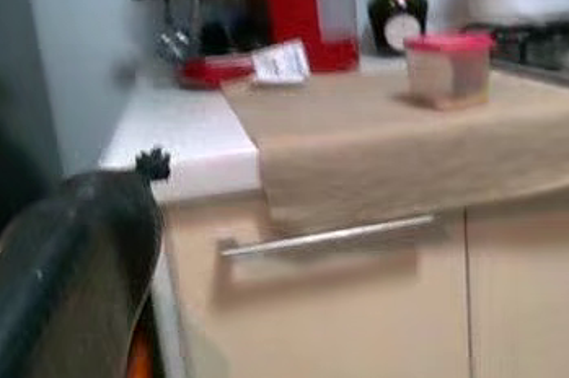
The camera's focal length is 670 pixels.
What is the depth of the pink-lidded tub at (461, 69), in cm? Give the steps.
Physical size ~ 8.3 cm
Endpoints: (408, 72), (490, 68)
Size in the image = sqrt((490 - 408)**2 + (72 - 68)**2) = 82 px
Distance from the camera = focal length * physical size / size in the image = 670 * 8.3 / 82 = 67.8 cm
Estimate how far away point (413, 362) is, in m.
0.673
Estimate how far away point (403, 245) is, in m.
0.640
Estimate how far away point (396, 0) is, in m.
1.048
